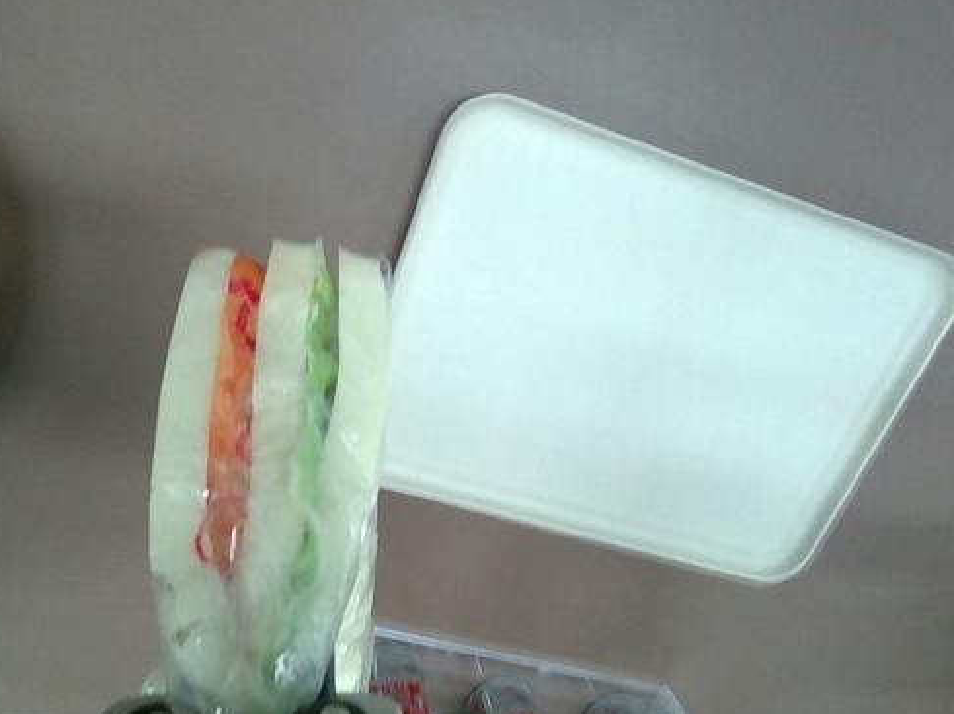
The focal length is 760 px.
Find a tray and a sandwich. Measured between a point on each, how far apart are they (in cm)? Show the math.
Tray: at (674, 346), depth: about 51.4 cm
Sandwich: at (266, 484), depth: about 12.5 cm
Gap across the image: about 22.9 cm
Depth gap = 51.4 - 12.5 = 38.9 cm
Distance = sqrt(gap across the image^2 + depth gap^2) = sqrt(22.9^2 + 38.9^2) = 45.1 cm
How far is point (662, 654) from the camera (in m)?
0.604
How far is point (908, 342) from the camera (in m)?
0.523
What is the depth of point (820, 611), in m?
0.599
